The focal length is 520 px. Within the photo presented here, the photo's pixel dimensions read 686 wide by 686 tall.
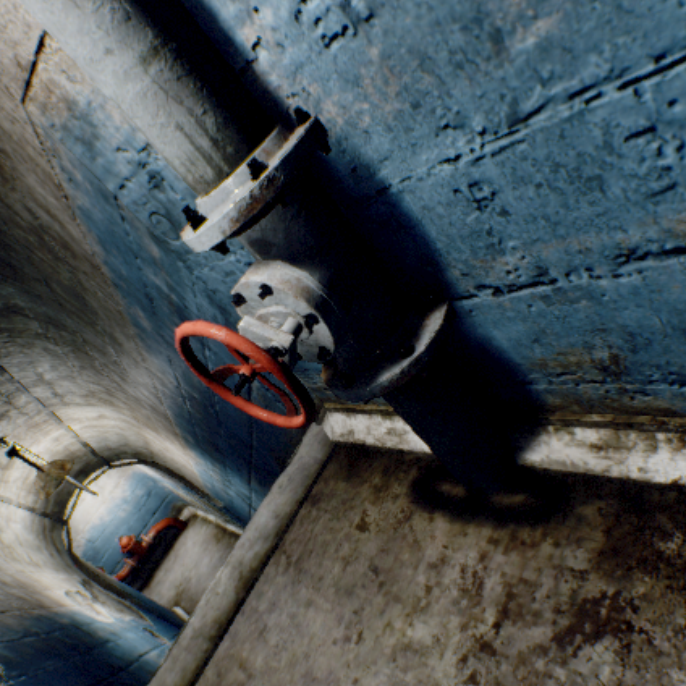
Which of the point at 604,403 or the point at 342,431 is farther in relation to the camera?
the point at 342,431

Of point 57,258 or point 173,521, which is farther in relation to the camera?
point 173,521

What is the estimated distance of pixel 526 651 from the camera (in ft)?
3.81

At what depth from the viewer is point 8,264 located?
2.77 m

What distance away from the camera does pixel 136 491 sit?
9.80 m

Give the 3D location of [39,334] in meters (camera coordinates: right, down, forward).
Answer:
(-2.10, -0.05, 3.50)

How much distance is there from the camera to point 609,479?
1333 mm

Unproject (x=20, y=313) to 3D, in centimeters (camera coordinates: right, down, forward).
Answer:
(-207, -18, 324)

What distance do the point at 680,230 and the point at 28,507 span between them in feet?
19.4

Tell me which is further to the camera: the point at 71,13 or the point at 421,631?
the point at 421,631

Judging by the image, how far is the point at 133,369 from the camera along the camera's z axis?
3472 mm

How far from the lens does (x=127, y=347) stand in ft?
10.1

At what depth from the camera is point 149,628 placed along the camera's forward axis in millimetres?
5492

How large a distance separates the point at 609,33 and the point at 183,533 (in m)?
10.8

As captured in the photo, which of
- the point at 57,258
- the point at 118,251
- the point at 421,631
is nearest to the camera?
the point at 421,631

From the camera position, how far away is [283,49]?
0.97 metres

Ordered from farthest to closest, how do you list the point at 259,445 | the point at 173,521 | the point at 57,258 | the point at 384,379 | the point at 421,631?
the point at 173,521
the point at 259,445
the point at 57,258
the point at 421,631
the point at 384,379

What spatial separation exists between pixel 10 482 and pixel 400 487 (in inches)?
176

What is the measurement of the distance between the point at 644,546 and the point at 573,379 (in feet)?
1.35

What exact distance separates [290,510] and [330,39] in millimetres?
1654

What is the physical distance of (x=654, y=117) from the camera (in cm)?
76

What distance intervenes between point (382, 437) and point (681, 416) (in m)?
1.00

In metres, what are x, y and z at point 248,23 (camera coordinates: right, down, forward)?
(-0.17, -0.56, 0.97)
